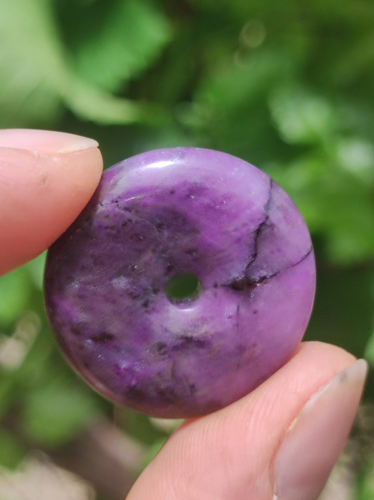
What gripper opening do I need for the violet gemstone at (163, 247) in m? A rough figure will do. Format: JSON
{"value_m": 0.03}

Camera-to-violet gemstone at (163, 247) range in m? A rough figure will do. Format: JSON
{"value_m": 0.08}

